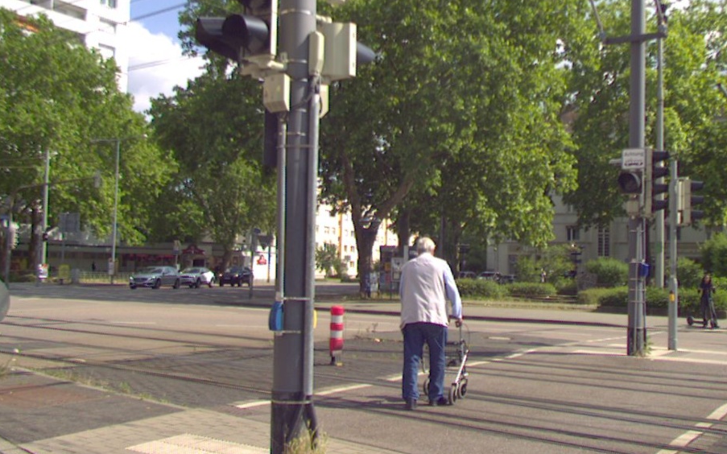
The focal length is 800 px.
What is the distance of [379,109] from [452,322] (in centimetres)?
2581

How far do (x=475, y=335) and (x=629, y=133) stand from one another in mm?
42236

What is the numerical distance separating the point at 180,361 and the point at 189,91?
107 feet

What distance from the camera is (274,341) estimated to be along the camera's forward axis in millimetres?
16222

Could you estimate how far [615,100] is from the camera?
217 ft

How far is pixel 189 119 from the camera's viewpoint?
4009 centimetres

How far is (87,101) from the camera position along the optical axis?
68.6 metres

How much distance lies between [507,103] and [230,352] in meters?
24.0

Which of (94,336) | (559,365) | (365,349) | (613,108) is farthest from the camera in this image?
(613,108)

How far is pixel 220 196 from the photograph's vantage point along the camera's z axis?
262 feet

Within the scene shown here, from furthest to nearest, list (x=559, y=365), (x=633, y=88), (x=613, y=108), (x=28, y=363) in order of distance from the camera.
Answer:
1. (x=613, y=108)
2. (x=633, y=88)
3. (x=559, y=365)
4. (x=28, y=363)

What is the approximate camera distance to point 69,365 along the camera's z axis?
11.6 meters

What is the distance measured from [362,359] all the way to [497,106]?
78.9ft

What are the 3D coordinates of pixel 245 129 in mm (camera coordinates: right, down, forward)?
(-5132, -4185, 35503)

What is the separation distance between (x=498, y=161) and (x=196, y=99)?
1375 cm

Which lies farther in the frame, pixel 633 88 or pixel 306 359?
pixel 633 88

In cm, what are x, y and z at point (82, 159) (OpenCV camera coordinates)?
(-2184, -510, 6310)

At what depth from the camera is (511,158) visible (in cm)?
3413

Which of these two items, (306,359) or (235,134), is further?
(235,134)

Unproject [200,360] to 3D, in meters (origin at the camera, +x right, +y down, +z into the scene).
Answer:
(-2.48, 1.98, 12.35)

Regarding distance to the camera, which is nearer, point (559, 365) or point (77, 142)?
point (559, 365)

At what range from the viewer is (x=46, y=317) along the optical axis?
23.2 m

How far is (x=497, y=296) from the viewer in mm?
38328
